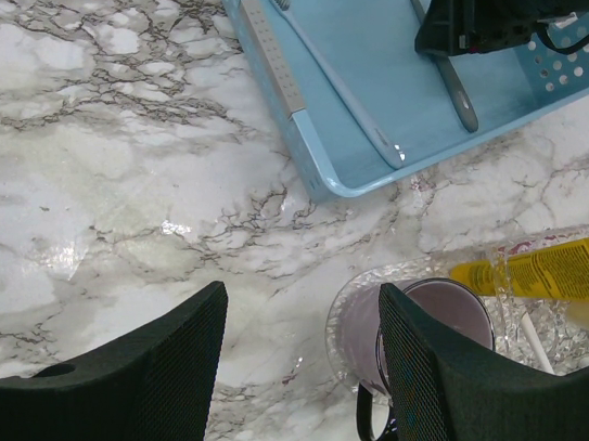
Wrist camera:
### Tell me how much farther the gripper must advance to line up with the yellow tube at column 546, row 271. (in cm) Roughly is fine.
Estimated 8 cm.

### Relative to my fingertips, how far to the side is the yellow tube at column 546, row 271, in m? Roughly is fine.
0.15 m to the right.

